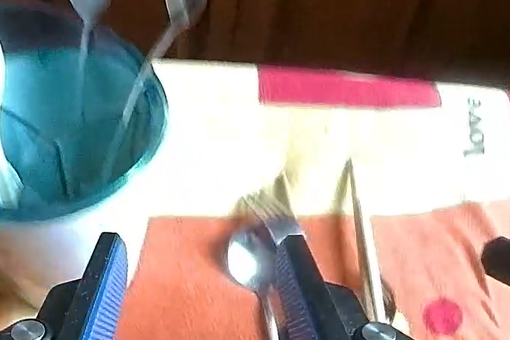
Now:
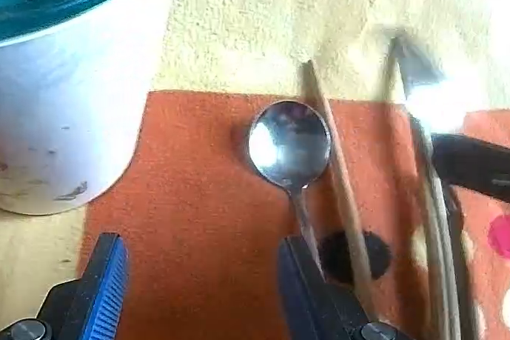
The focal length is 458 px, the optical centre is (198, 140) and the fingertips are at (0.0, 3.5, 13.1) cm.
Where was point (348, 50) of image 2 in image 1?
[309, 171]
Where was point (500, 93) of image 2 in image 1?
[446, 194]
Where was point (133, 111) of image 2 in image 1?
[137, 234]
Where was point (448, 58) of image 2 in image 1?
[394, 171]
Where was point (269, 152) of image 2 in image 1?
[242, 263]
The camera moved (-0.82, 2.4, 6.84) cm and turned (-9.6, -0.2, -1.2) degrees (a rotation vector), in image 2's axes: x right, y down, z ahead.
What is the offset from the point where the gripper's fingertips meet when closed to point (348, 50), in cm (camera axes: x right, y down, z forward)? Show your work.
In image 1: (309, 171)
Lens distortion: too large to triangulate
Depth by eye ≈ 25.7 cm
Right of the camera ≈ 8.8 cm
Down from the camera ≈ -5.3 cm
Offset = (right, down, depth) - fingertips = (8.8, -5.3, 25.7) - (0.0, 3.5, 13.1) = (8.8, -8.8, 12.6) cm
Would the fingertips close on that exact spot? no
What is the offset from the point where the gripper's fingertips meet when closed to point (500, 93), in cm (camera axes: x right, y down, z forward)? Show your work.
In image 1: (446, 194)
Lens distortion: too large to triangulate
Depth by eye ≈ 26.3 cm
Right of the camera ≈ 20.7 cm
Down from the camera ≈ -3.2 cm
Offset = (right, down, depth) - fingertips = (20.7, -3.2, 26.3) - (0.0, 3.5, 13.1) = (20.7, -6.7, 13.2) cm
Would the fingertips close on that exact spot? no
